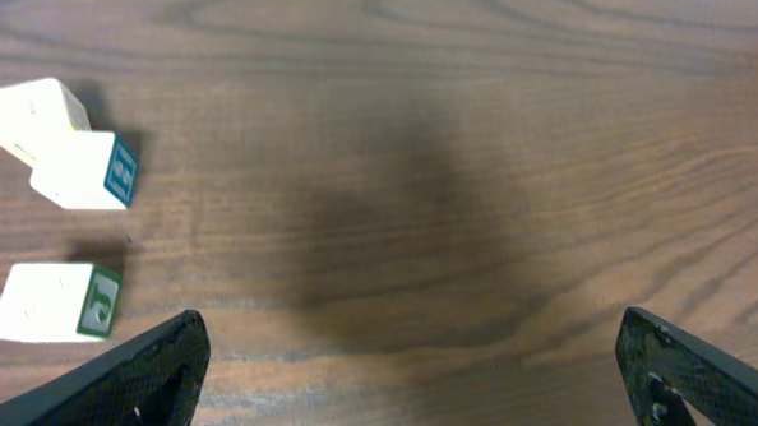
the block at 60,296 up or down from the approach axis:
down
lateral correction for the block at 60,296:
left
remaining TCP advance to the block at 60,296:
68 millimetres
